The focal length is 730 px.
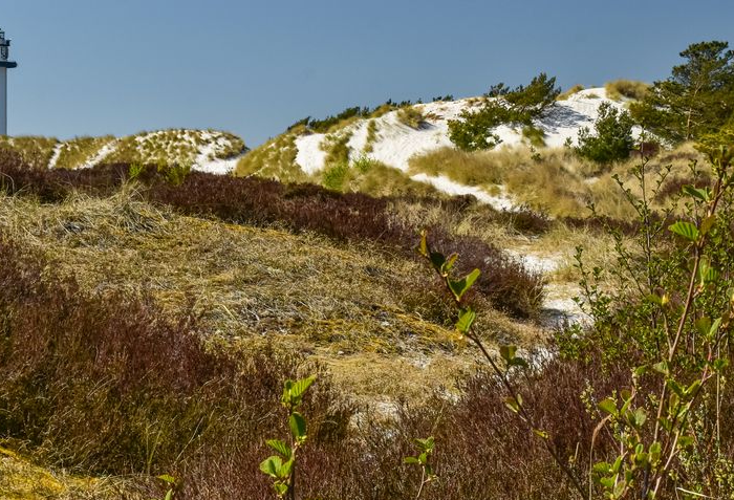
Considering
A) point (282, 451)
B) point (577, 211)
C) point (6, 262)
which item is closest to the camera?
point (282, 451)

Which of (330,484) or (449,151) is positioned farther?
(449,151)

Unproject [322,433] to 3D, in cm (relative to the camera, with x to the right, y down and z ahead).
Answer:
(-22, 92, 366)

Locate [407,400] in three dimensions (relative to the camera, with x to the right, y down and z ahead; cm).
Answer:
(25, 95, 461)

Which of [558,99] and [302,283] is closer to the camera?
[302,283]

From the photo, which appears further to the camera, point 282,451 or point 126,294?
point 126,294

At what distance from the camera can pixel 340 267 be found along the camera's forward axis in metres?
7.20

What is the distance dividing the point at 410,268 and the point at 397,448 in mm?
4974

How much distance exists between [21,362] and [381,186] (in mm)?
16505

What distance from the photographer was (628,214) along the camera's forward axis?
14.6 meters

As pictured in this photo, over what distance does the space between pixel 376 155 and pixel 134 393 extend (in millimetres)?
21242

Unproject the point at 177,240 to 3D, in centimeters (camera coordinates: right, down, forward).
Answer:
(-185, -9, 710)

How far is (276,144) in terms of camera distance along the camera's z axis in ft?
91.0

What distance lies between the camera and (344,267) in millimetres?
7249

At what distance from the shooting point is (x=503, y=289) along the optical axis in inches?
297

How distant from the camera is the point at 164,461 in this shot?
10.5 feet

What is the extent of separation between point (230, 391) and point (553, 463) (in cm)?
206

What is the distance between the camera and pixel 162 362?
3999 mm

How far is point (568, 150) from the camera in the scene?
75.4 ft

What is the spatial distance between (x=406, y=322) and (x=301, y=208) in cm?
295

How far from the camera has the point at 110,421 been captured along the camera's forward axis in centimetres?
329

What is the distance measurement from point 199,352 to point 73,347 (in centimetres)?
80

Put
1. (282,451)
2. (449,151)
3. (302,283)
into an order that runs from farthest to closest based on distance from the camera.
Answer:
(449,151) → (302,283) → (282,451)
